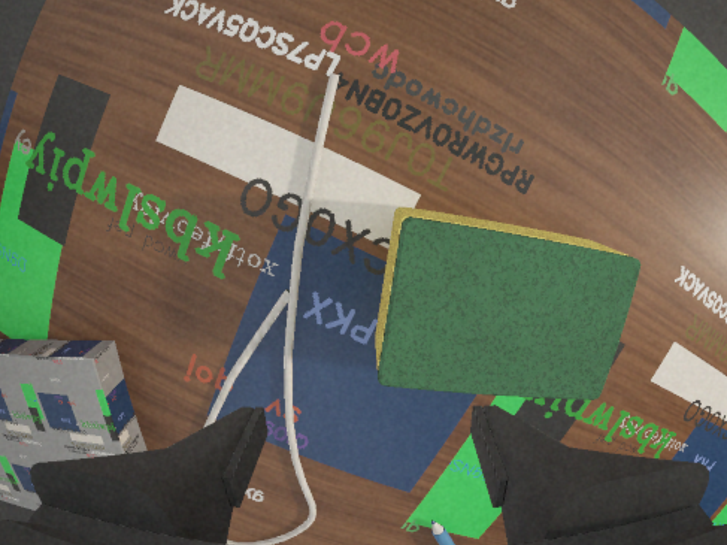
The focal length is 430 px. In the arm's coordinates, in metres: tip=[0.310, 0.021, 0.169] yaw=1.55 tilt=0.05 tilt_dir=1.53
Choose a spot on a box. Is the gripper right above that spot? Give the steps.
Box: at (20, 406)
Spot straight below the gripper: (365, 304)
Offset right in the picture ≈ -0.191 m
Offset up in the picture ≈ -0.048 m
Picture right, in the arm's axes = (cos(yaw), sin(yaw)) = (cos(1.55), sin(1.55)) = (0.021, 1.000)
Picture up, in the arm's axes = (-sin(yaw), cos(yaw)) = (-1.000, 0.021)
Move = offset right × picture right + offset up × picture up = -0.191 × (0.021, 1.000) + (-0.048) × (-1.000, 0.021) = (0.044, -0.192) m
New position = tip + move = (0.310, 0.021) + (0.044, -0.192) = (0.354, -0.171) m
Distance to move = √(0.044² + (-0.192)²) = 0.197 m
Lined up (within 0.02 m)? 0.197 ≥ 0.02, so no
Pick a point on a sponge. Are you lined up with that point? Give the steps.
Sponge: at (499, 308)
Spot straight below the gripper: (365, 304)
Offset right in the picture ≈ 0.046 m
Offset up in the picture ≈ 0.011 m
Picture right, in the arm's axes = (cos(yaw), sin(yaw)) = (cos(1.55), sin(1.55)) = (0.021, 1.000)
Picture up, in the arm's axes = (-sin(yaw), cos(yaw)) = (-1.000, 0.021)
Move = offset right × picture right + offset up × picture up = 0.046 × (0.021, 1.000) + 0.011 × (-1.000, 0.021) = (-0.010, 0.046) m
New position = tip + move = (0.310, 0.021) + (-0.010, 0.046) = (0.300, 0.067) m
Distance to move = √((-0.010)² + 0.046²) = 0.047 m
Lined up (within 0.02 m)? 0.047 ≥ 0.02, so no
